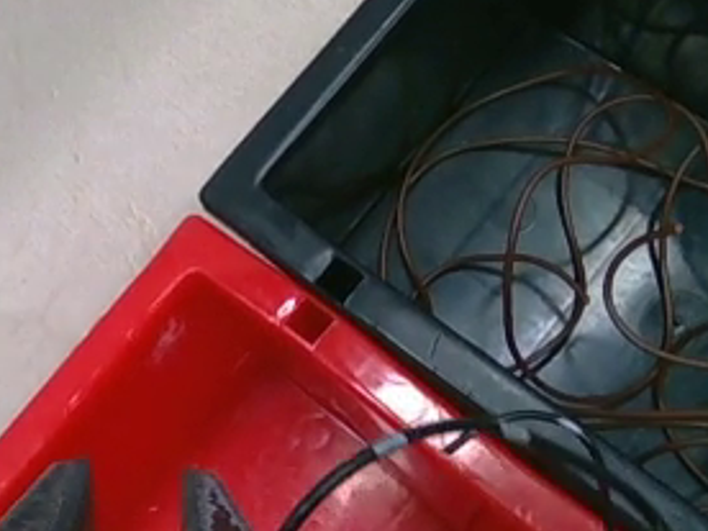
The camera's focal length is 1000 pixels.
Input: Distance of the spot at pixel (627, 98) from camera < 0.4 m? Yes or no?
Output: yes
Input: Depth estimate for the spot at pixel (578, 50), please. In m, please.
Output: 0.286 m
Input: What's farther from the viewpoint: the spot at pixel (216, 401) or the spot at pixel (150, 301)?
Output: the spot at pixel (216, 401)
